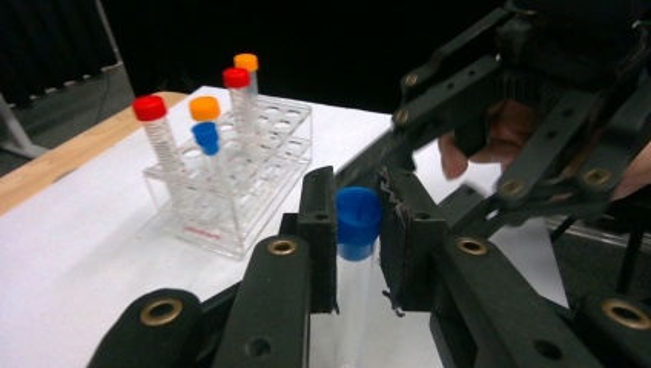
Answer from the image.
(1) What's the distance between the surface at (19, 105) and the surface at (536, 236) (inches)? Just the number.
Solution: 95.4
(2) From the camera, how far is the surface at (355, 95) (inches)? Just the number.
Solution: 39.1
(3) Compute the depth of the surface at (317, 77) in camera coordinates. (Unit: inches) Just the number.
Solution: 40.7
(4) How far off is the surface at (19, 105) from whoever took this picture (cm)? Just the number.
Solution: 179.1
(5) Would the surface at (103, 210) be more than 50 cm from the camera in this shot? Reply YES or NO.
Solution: NO
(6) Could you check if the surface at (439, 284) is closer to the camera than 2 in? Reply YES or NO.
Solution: NO
